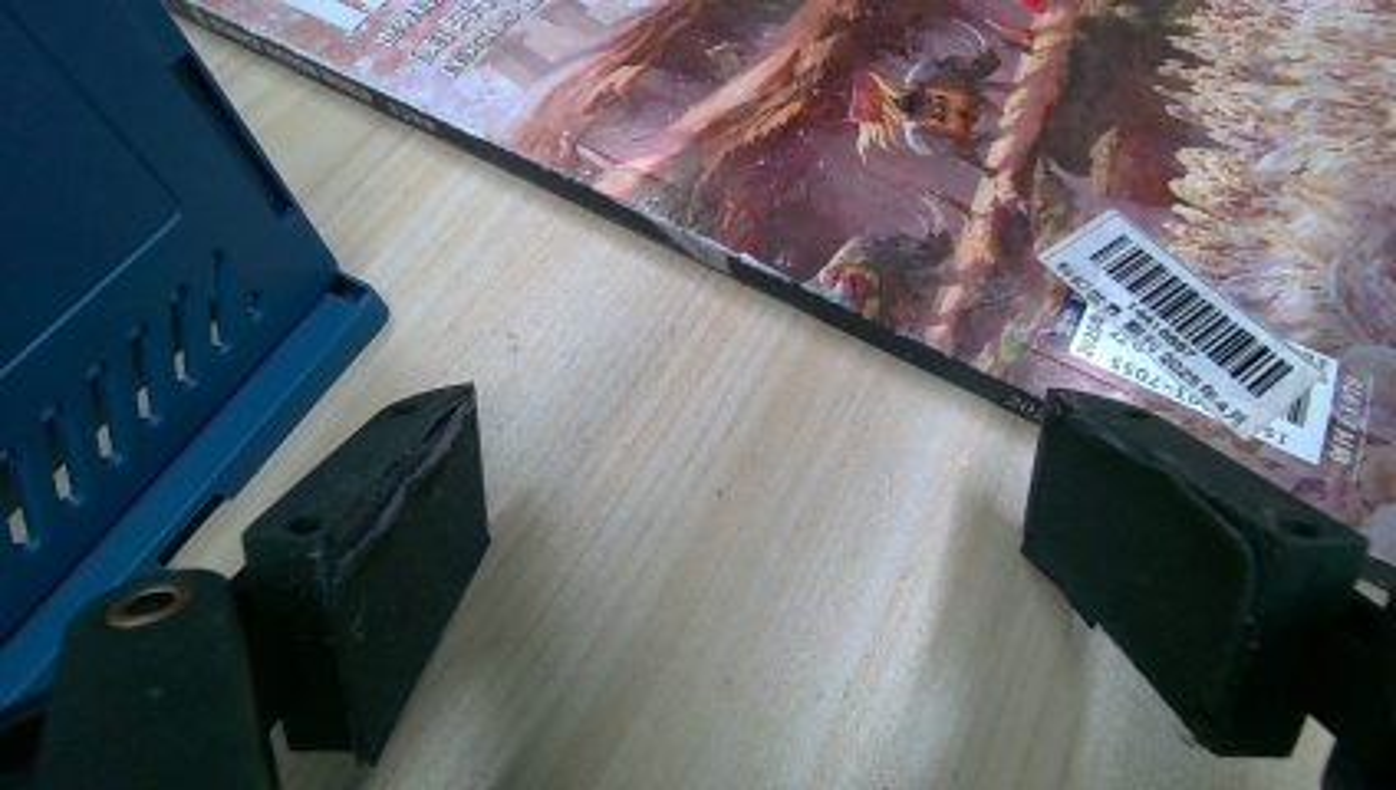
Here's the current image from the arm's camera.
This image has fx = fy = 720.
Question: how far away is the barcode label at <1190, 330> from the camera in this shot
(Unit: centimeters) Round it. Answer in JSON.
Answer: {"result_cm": 11}

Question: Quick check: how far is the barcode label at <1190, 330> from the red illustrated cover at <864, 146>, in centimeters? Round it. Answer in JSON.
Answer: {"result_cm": 6}

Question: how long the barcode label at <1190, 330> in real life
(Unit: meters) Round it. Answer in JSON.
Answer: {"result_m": 0.04}

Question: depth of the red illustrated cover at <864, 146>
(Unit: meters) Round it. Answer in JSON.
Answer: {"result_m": 0.13}

